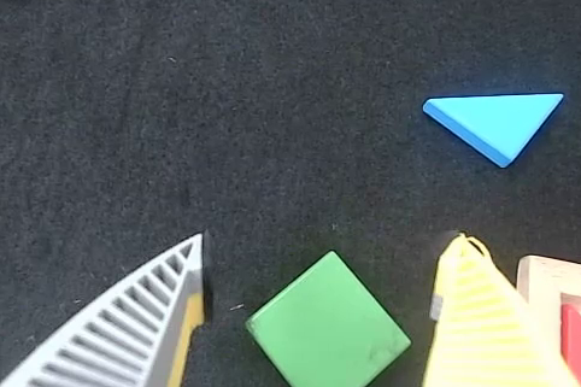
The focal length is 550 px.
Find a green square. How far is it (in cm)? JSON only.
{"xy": [329, 334], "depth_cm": 16.1}
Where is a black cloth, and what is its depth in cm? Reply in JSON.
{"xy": [45, 60], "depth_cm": 20.7}
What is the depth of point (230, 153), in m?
0.192
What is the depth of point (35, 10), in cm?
21.5
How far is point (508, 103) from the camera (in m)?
0.189
